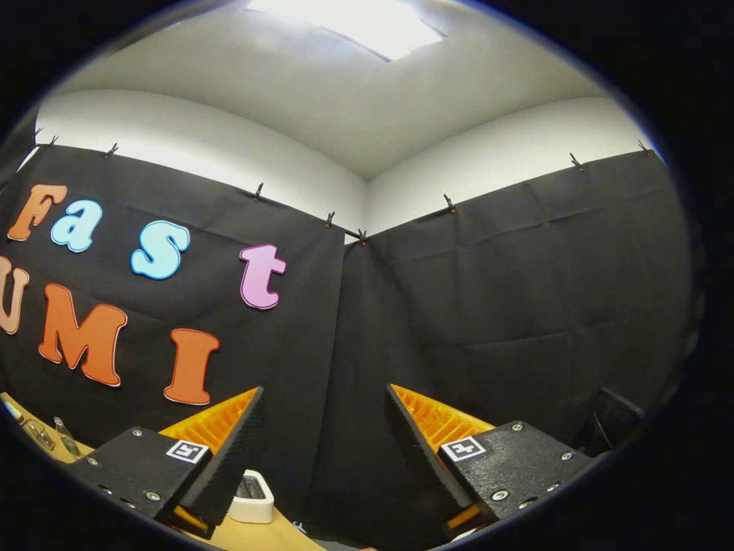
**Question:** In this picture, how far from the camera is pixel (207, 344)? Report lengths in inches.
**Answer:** 23 in

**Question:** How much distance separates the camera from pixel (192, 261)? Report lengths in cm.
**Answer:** 63 cm

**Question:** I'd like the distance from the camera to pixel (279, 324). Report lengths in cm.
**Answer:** 79 cm

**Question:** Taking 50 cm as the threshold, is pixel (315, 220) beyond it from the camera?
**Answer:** yes

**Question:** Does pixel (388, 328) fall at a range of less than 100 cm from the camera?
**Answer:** yes

